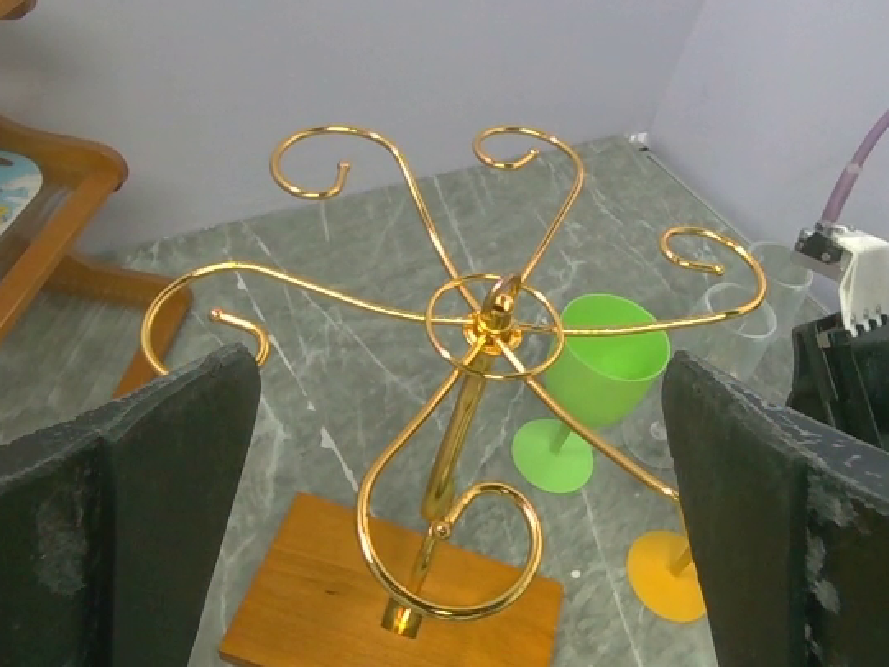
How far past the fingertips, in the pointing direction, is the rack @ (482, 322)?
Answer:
8.6 centimetres
